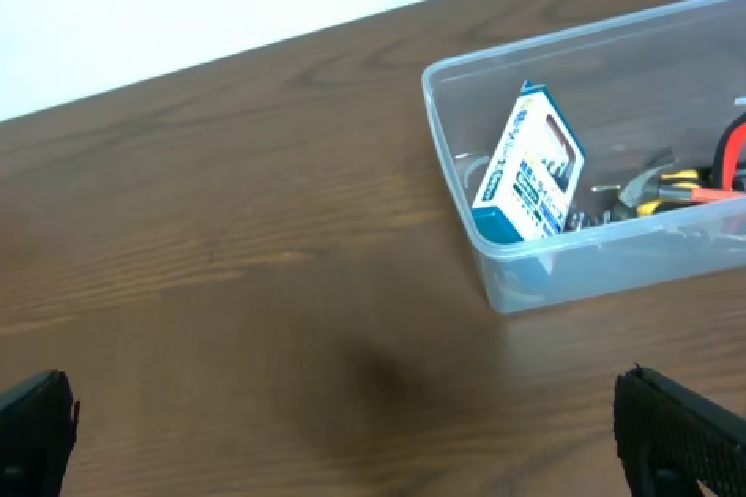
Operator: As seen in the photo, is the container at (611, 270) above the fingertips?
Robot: yes
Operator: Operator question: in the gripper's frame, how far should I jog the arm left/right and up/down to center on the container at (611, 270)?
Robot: right: 158 millimeters, then down: 103 millimeters
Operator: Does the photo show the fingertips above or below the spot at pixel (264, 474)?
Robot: above
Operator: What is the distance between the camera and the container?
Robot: ~323 millimeters
